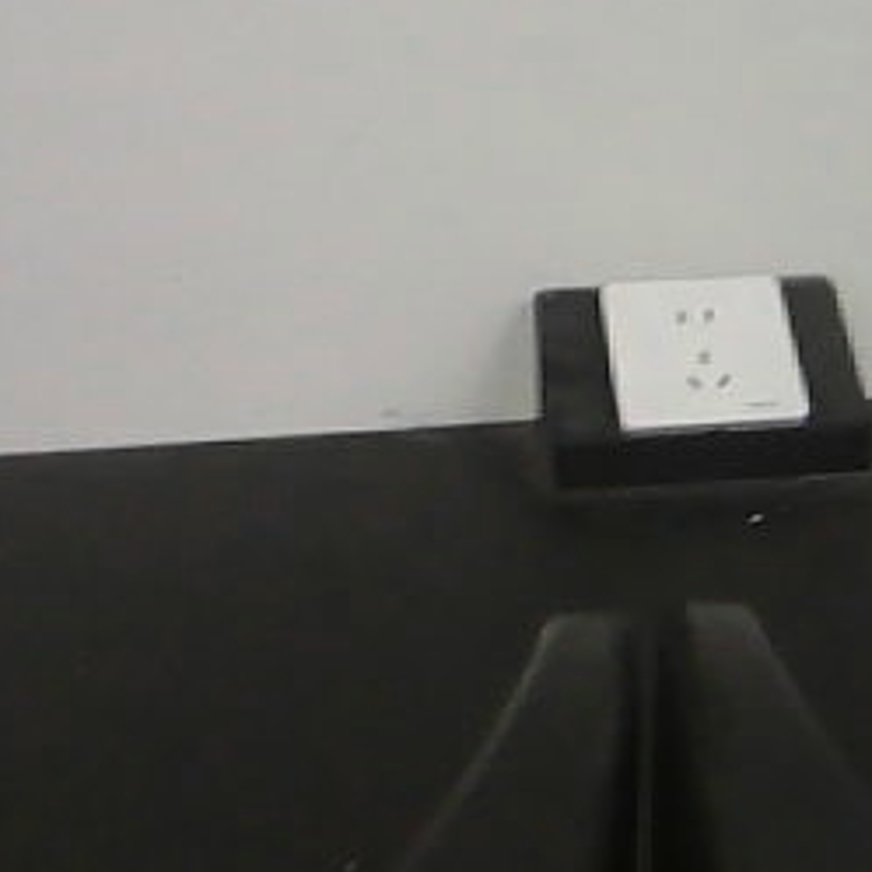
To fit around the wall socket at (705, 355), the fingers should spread 8.7 cm.
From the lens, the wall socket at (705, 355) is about 79.0 cm away.
